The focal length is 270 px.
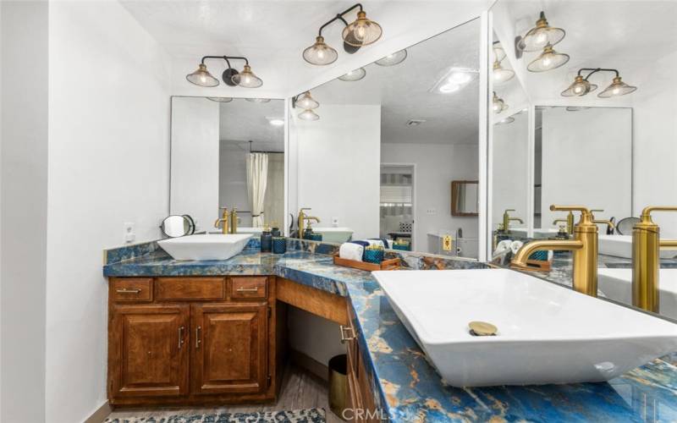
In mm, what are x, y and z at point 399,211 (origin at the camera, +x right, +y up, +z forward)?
(377, -3, 1688)

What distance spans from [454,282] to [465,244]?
0.58 metres

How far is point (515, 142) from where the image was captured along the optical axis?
1.23 m

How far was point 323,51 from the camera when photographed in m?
1.79

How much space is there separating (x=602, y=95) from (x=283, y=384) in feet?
7.37

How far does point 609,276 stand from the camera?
0.77m

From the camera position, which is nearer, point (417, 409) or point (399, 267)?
point (417, 409)

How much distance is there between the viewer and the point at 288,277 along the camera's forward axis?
1.55 meters

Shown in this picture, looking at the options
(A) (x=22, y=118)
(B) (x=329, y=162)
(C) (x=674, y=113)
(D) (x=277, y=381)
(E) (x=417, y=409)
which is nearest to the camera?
(E) (x=417, y=409)

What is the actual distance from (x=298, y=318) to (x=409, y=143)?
1584 mm

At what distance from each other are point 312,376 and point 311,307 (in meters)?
0.93

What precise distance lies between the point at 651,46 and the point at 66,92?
7.47ft

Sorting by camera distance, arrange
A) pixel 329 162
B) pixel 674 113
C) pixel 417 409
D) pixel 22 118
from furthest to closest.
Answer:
pixel 329 162 → pixel 22 118 → pixel 674 113 → pixel 417 409

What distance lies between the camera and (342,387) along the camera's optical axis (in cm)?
165

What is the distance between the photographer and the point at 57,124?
133cm

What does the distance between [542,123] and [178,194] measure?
2.45 meters

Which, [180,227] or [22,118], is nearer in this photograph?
[22,118]

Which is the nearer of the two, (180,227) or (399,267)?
(399,267)

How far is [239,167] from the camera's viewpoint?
2.28m

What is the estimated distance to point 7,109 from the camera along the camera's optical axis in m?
1.29

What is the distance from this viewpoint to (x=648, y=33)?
712 mm

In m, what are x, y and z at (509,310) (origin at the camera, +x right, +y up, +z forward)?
(0.48, -0.28, 0.77)

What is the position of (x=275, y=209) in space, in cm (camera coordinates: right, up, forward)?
(-52, 2, 228)
